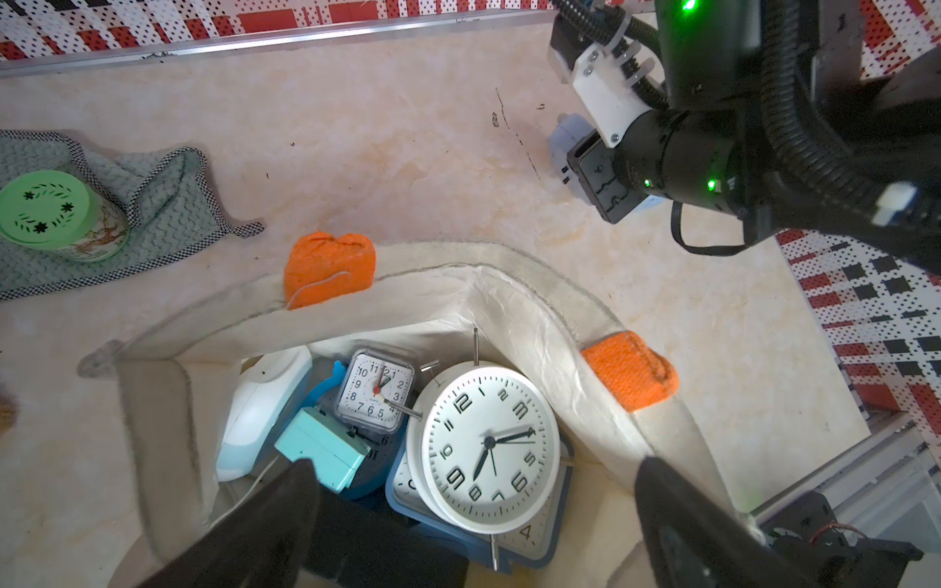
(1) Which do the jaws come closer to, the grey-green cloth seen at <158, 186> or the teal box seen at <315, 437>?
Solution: The teal box
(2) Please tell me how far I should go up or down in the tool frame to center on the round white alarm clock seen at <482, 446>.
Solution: 4.6 inches down
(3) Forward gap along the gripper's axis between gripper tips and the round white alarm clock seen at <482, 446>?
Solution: 4.1 inches
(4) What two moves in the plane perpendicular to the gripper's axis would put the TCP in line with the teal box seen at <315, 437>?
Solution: 4.9 inches left, 4.8 inches down
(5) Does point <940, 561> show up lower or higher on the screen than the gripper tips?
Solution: Lower
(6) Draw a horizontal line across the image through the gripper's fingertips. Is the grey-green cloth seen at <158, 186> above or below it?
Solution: Above
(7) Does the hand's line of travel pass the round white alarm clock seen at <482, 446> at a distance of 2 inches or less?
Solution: No
